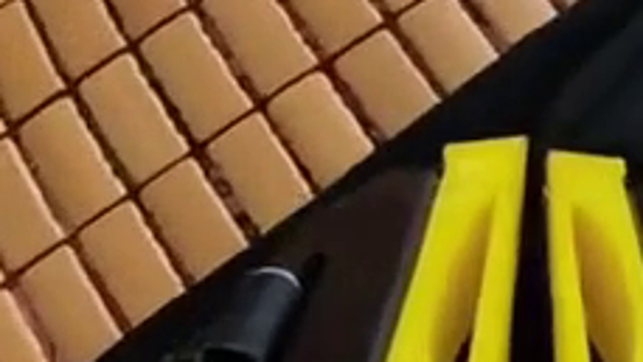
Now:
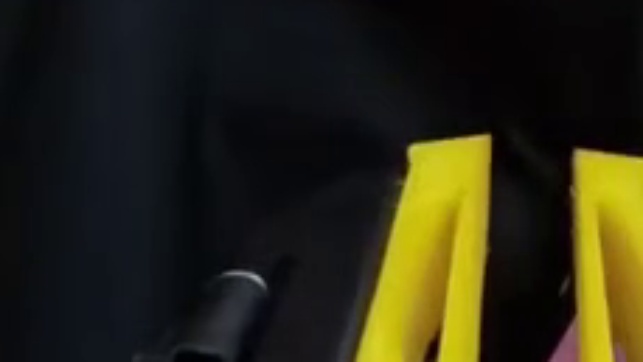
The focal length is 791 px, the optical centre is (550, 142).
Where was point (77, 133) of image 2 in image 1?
out of view
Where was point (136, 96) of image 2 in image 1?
out of view
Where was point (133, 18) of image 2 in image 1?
out of view
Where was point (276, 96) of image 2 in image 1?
out of view
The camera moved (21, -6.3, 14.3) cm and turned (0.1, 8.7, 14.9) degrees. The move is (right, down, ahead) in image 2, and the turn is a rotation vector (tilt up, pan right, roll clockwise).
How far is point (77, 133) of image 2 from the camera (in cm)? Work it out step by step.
Match in image 1: out of view, so can't triangulate
Depth: about 18.9 cm
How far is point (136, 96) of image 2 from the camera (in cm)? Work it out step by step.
Match in image 1: out of view, so can't triangulate
Depth: about 19.6 cm
